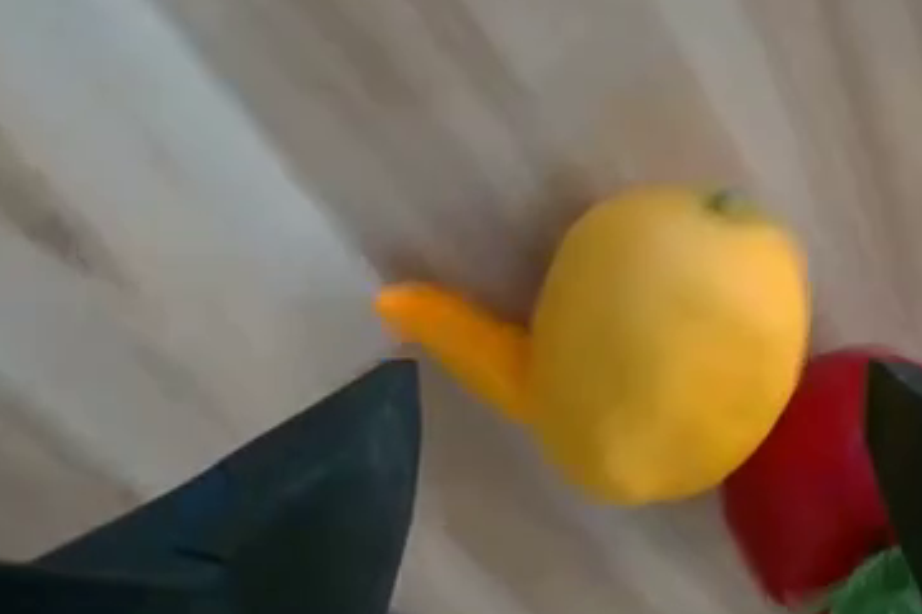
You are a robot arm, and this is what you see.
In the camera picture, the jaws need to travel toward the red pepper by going down.
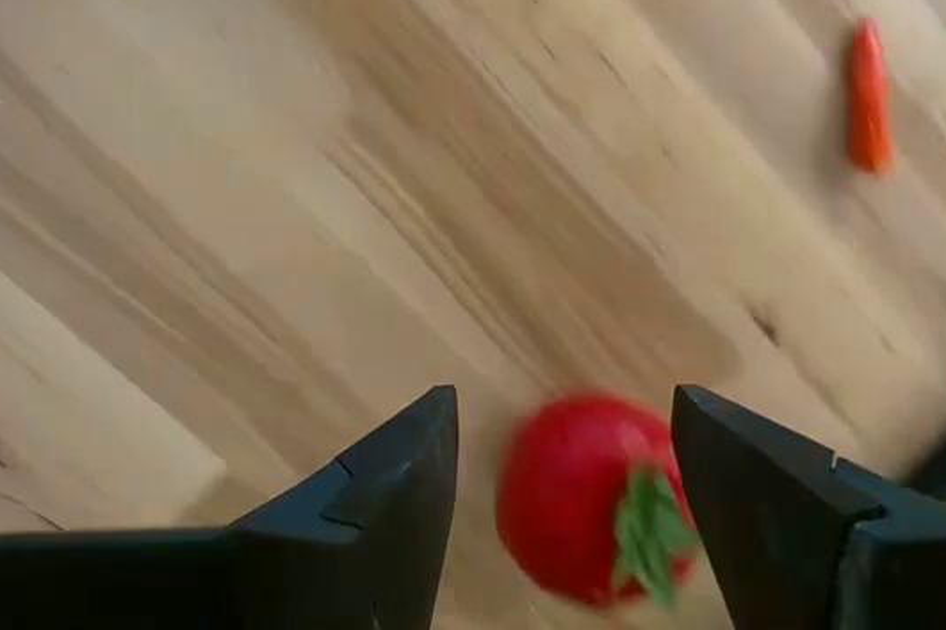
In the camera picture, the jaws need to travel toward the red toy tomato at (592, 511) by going down.
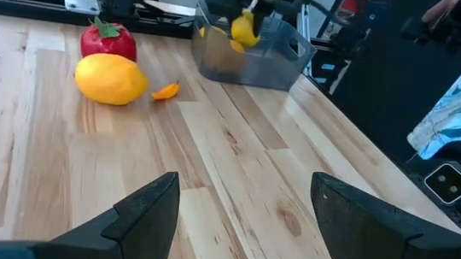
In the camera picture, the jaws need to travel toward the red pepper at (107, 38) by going up.
